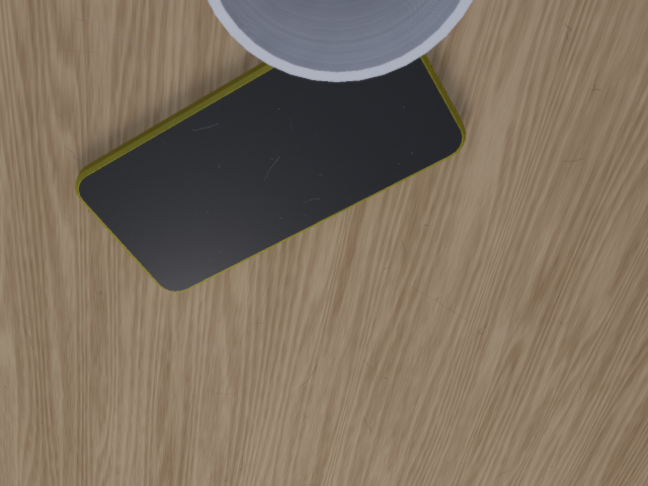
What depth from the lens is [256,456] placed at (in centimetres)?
47.5

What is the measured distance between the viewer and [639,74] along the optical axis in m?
0.346

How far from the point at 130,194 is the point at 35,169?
0.043 metres

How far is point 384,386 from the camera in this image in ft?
1.462

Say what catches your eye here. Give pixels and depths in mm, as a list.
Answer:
- phone (264,165): 353 mm

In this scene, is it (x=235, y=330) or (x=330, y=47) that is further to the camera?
(x=235, y=330)

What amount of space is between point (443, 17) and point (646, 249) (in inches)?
8.56

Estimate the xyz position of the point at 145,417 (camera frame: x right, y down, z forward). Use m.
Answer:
(-0.098, 0.096, 0.452)

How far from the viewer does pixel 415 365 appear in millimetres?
437

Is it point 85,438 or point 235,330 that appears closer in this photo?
point 235,330

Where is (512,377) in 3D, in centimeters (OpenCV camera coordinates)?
(10.1, 7.2, 44.6)

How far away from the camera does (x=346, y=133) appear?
34.6cm

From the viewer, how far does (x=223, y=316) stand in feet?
1.353

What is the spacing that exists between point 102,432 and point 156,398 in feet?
0.138

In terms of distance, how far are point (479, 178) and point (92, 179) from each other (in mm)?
170

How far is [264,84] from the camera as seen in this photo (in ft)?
1.087

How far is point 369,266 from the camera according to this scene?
398 mm
